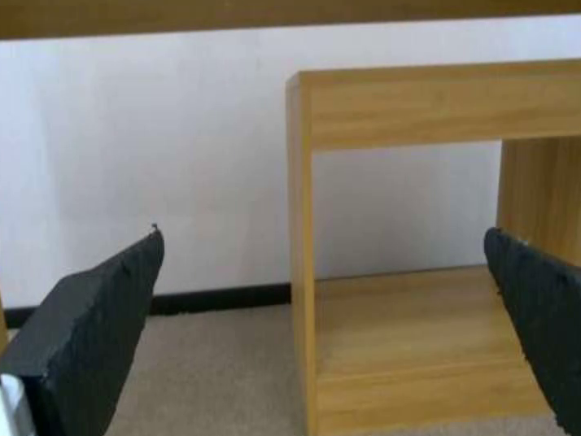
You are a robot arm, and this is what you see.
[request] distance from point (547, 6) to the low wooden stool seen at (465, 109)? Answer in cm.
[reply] around 37.3 centimeters
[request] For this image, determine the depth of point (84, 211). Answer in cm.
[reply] around 113.7 centimeters
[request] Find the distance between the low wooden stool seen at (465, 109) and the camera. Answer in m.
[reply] around 0.635 meters
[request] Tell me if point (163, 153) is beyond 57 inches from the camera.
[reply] no
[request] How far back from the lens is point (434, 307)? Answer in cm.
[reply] around 92.4 centimeters
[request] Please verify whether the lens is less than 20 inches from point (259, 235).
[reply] no
